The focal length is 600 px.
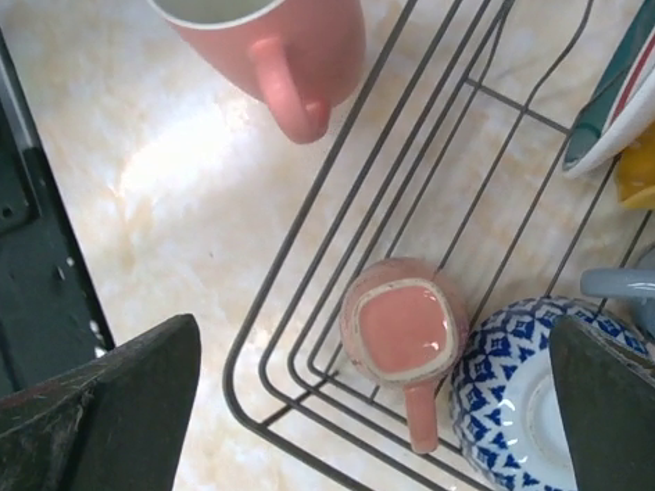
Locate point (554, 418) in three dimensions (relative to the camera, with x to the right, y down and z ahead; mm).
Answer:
(106, 80, 269)

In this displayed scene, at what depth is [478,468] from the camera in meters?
0.306

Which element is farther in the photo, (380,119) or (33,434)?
(380,119)

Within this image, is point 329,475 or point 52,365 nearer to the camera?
point 329,475

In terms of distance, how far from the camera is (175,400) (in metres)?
0.132

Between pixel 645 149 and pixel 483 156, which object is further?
pixel 483 156

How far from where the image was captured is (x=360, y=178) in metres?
0.373

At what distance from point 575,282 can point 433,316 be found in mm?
143

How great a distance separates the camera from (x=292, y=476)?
1.202 feet

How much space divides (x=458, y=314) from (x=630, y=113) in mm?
114

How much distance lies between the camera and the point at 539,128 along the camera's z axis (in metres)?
0.359

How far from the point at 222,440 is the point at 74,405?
299mm

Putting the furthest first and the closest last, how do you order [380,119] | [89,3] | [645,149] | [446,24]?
[89,3] > [380,119] > [446,24] > [645,149]

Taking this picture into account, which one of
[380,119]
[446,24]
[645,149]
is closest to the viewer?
[645,149]

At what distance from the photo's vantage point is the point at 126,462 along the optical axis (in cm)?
10.8

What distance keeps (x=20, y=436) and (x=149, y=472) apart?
0.139 feet

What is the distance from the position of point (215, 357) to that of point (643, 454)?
31.6 centimetres

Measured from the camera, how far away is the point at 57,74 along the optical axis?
41.8 centimetres

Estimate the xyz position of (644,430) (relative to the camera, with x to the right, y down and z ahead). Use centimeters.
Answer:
(5.0, 2.9, 9.0)

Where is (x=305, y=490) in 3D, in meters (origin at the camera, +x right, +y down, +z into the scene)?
(-0.012, 0.148, 0.364)

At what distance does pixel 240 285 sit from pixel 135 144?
11.6 centimetres

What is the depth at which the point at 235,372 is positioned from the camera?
1.242 feet

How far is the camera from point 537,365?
280 millimetres
